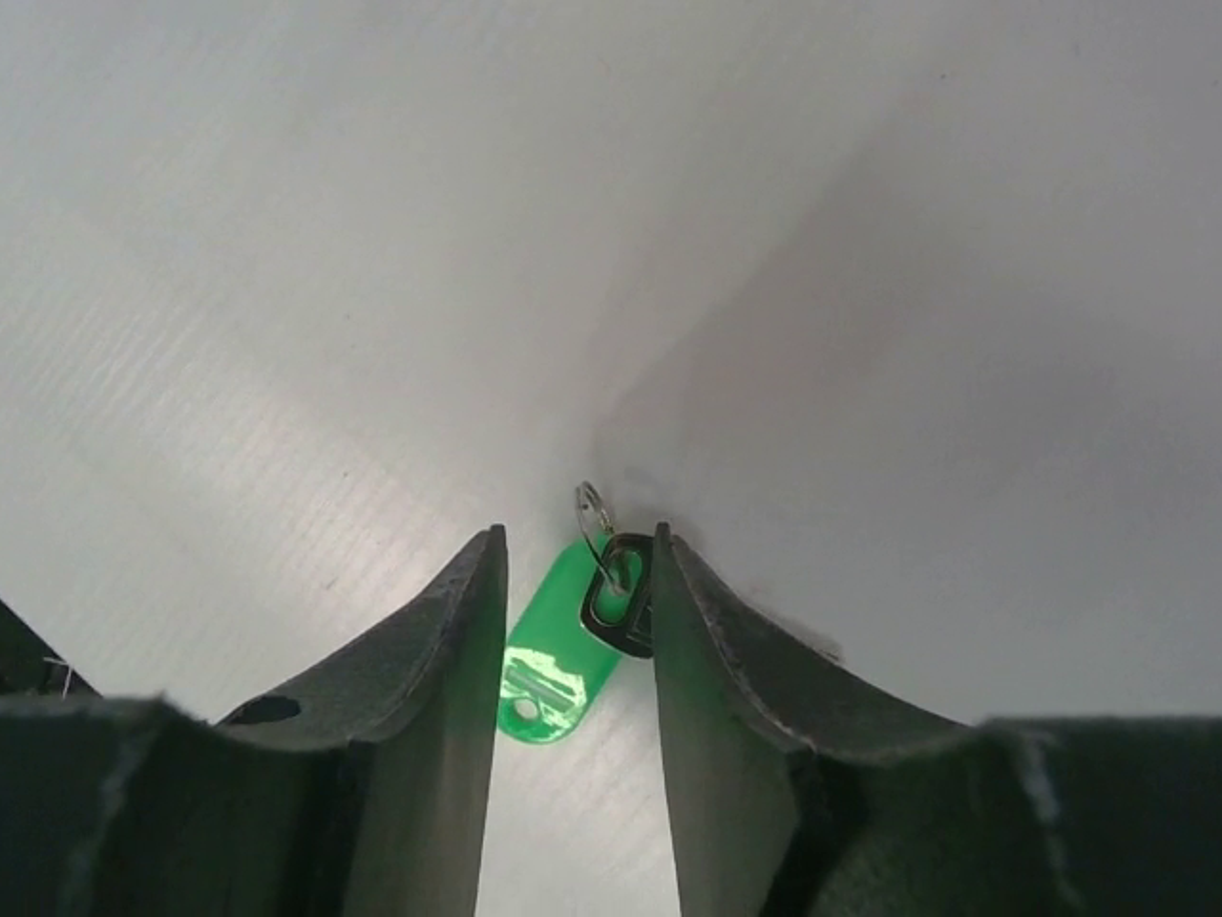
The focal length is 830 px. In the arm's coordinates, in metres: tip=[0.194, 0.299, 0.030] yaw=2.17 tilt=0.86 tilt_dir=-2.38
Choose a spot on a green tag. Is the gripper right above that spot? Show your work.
Green tag: pixel (558, 660)
Where the gripper would land: (595, 536)
Error right in the picture ≈ -0.007 m
Error up in the picture ≈ -0.027 m
Picture right, in the arm's axes = (cos(yaw), sin(yaw)) = (cos(2.17), sin(2.17)) = (-0.564, 0.826)
Picture up, in the arm's axes = (-sin(yaw), cos(yaw)) = (-0.826, -0.564)
Move = error right × picture right + error up × picture up = -0.007 × (-0.564, 0.826) + (-0.027) × (-0.826, -0.564) = (0.026, 0.009) m
Target = tip + move = (0.194, 0.299) + (0.026, 0.009) = (0.220, 0.308) m
Length of the move = √(0.026² + 0.009²) = 0.028 m
Lined up (within 0.02 m)? 0.028 ≥ 0.02, so no
